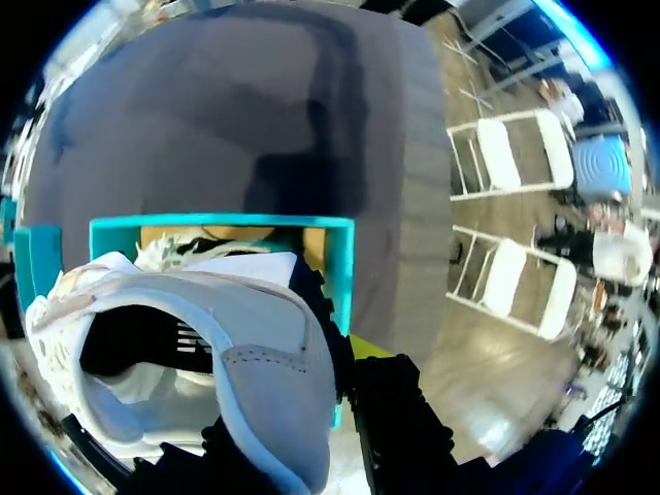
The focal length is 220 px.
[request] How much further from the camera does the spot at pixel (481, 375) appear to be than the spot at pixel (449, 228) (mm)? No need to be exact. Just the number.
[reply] 1116
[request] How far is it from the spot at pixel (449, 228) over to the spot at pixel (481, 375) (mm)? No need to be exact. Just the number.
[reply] 2119
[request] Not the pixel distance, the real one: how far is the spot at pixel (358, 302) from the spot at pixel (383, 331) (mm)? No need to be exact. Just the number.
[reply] 84
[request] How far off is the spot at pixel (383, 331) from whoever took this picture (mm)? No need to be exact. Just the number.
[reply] 393
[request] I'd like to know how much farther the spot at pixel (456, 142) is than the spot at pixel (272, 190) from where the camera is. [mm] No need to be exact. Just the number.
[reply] 866
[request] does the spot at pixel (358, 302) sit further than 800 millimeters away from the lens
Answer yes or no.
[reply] No.
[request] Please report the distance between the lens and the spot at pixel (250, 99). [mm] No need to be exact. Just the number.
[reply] 309
